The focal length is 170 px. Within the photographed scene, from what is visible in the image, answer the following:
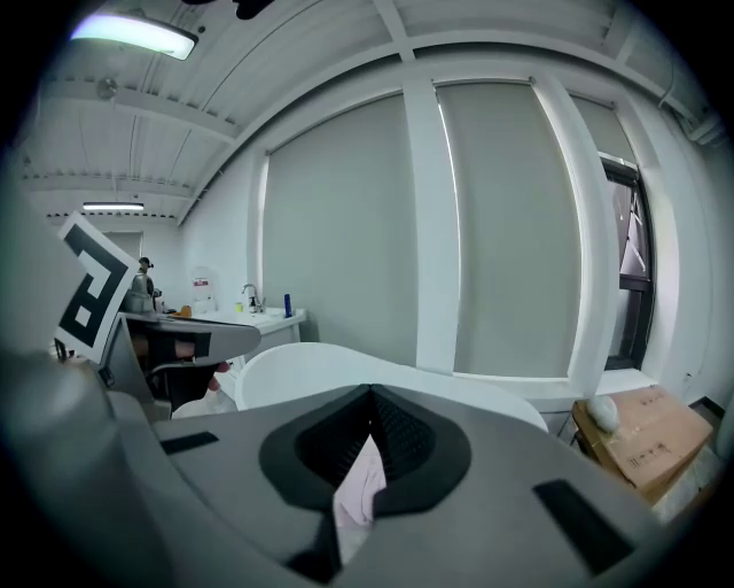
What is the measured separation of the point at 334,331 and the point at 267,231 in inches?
49.70

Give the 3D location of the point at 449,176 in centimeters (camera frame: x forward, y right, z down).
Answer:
(74.9, 41.6, -65.0)

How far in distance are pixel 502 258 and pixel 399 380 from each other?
0.894 m

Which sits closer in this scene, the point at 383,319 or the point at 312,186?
the point at 383,319

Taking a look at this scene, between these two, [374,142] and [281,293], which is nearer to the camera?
[374,142]

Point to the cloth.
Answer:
(359, 484)

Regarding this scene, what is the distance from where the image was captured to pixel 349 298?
1.247 metres

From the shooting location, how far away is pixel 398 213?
1.028 metres

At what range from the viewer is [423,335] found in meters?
0.899

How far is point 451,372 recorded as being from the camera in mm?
842

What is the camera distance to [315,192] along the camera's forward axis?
1.282 metres

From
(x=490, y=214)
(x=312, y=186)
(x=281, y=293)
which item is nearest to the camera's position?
(x=490, y=214)

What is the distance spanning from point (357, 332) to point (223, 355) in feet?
3.773

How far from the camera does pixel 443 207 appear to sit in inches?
30.99

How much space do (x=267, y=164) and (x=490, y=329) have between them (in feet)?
8.664

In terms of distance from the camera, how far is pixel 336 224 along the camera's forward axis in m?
1.228

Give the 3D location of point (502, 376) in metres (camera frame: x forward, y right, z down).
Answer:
(0.860, 0.816, 0.463)

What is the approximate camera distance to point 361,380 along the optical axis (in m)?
0.994
